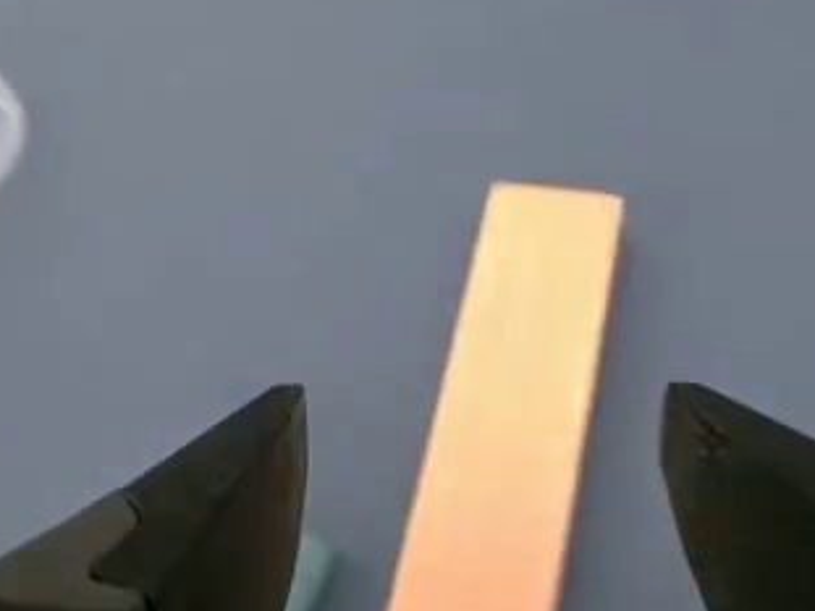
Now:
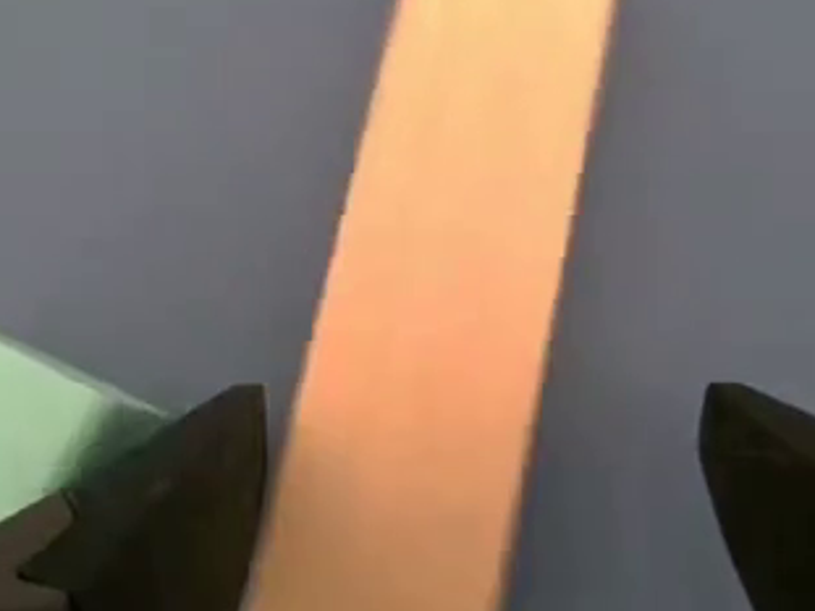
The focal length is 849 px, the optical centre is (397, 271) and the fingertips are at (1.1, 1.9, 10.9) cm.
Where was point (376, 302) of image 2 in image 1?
[452, 473]
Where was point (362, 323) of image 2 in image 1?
[447, 484]
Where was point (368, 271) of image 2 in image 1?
[446, 453]
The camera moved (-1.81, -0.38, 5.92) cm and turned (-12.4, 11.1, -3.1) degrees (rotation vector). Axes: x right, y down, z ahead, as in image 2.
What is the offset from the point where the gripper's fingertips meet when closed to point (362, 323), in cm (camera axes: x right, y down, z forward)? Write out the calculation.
Match in image 1: (447, 484)
Lens distortion: small
Without the rotation = (447, 484) rotated by (12.4, -11.1, 3.1) degrees = (276, 294)
Shift in x = 276 - 362 = -86 px
Pixels from centre = 276 - 397 = -121 px
Depth = (focal length * move right - pixels from centre * move ahead) / shift = (849 * (-1.81) - (-121) * 5.92) / (-86) = (-1536.69 - (-716.32)) / (-86) = -820.37 / (-86) = 9.5 cm
Right of the camera = (x - centre x) * depth / focal length = (362 - 397) * 9.5 / 849 = -0.4 cm
Down from the camera = (y - centre y) * depth / focal length = (323 - 271) * 9.5 / 849 = 0.6 cm
Offset = (right, down, depth) - fingertips = (-0.4, 0.6, 9.5) - (1.1, 1.9, 10.9) = (-1.5, -1.3, -1.4) cm
Between the fingers? maybe
